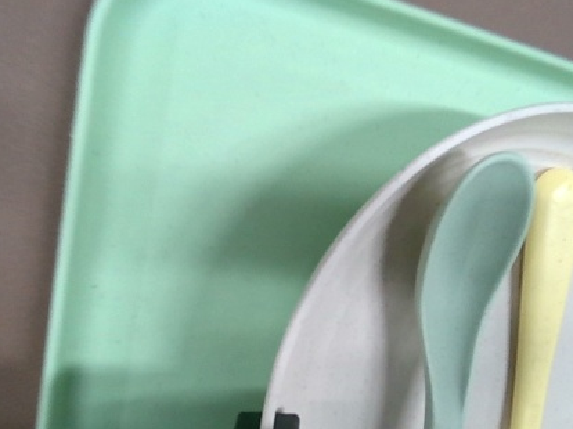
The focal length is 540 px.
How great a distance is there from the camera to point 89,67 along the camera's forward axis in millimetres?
149

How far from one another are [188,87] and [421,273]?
93 mm

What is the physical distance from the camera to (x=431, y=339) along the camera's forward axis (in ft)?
0.571

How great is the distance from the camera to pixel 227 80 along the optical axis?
0.172 meters

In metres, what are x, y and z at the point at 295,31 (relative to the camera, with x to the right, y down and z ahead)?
(0.003, -0.058, 0.177)

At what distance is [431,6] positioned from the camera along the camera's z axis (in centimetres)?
19.4

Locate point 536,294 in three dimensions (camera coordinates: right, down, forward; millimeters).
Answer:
(94, 30, 197)

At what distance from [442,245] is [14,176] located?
0.131 metres

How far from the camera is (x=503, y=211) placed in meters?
0.176

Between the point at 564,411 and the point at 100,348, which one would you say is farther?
the point at 564,411

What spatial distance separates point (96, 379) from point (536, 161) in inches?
6.48

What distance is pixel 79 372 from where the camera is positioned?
167 mm

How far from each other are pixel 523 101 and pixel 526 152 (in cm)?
3.9

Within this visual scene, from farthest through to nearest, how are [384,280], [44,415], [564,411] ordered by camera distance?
[564,411], [384,280], [44,415]

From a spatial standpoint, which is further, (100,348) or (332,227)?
(332,227)

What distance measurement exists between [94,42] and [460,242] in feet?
0.405

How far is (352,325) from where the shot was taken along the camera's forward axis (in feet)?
0.567

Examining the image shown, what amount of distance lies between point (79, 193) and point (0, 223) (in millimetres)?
26

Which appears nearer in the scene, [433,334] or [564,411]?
[433,334]

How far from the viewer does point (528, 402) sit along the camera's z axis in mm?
203

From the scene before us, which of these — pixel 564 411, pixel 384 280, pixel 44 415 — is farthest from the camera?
pixel 564 411

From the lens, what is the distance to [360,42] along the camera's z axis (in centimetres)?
18.5

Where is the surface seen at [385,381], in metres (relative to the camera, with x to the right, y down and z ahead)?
(0.034, 0.058, 0.181)
